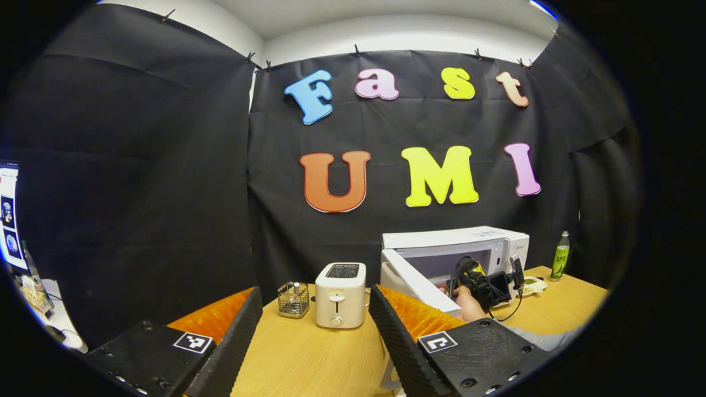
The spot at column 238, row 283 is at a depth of 30.2 inches.
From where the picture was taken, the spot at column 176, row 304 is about 19.1 inches away.
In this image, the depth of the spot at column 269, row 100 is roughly 38.5 inches.
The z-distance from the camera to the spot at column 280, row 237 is 35.7 inches.
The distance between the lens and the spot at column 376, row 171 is 35.9 inches.
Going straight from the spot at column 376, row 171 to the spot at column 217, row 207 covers 26.7 inches.
